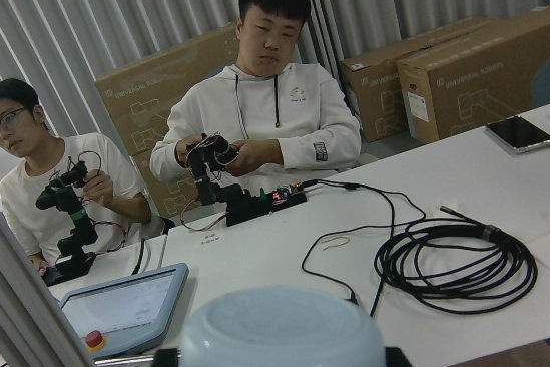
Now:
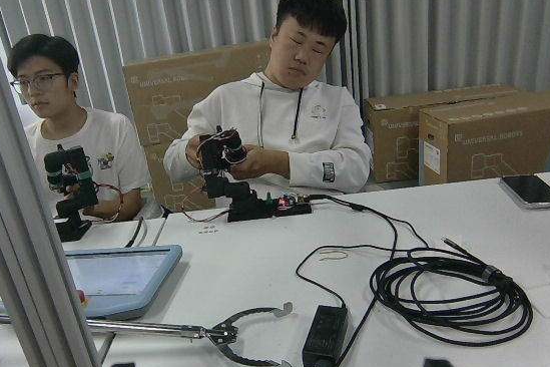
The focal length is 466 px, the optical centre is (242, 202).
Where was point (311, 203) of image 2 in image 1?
[304, 190]
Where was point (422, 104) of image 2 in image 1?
[398, 55]
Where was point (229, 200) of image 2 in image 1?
[224, 204]
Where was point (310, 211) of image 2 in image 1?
[305, 199]
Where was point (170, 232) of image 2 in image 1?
[174, 248]
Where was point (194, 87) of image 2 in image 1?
[170, 87]
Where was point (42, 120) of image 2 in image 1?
[22, 160]
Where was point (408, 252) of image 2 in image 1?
[407, 225]
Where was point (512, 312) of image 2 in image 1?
[517, 270]
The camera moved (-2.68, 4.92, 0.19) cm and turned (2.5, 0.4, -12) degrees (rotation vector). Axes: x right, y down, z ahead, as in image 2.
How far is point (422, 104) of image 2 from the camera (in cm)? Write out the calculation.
In image 1: (398, 55)
Lens distortion: small
Corrected for the turn = (398, 55) rotated by (-2.5, -0.4, 12) degrees = (417, 112)
Disparity in y = 112 − 104 = 8 px, too small to triangulate
Depth ≈ 281.8 cm
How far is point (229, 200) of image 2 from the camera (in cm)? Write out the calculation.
In image 1: (224, 204)
Lens distortion: small
Corrected for the turn = (224, 204) rotated by (-2.5, -0.4, 12) degrees = (219, 220)
Disparity in y = 220 − 200 = 20 px
Pixels from centre = 220 − 202 = 18 px
Depth = (focal length × move down − pixels from centre × move ahead) ÷ disparity = (466 × 4.92 − 18 × 0.19) ÷ 20 = (2292.72 − 3.42) ÷ 20 = 2289.3 ÷ 20 = 114.5 cm
